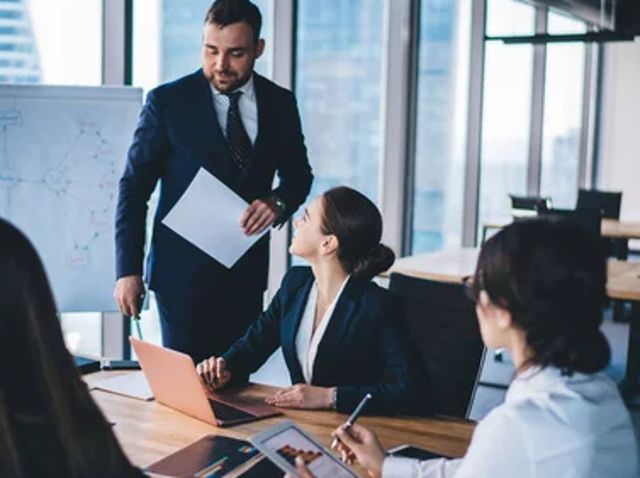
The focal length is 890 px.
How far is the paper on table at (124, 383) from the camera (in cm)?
228.5
